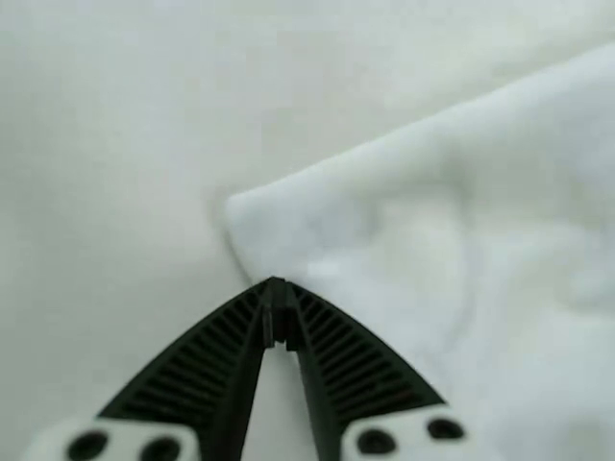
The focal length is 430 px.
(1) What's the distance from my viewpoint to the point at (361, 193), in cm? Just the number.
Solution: 12.9
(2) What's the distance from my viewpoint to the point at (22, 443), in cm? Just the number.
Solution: 16.1
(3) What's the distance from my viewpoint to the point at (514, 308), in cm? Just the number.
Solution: 13.6
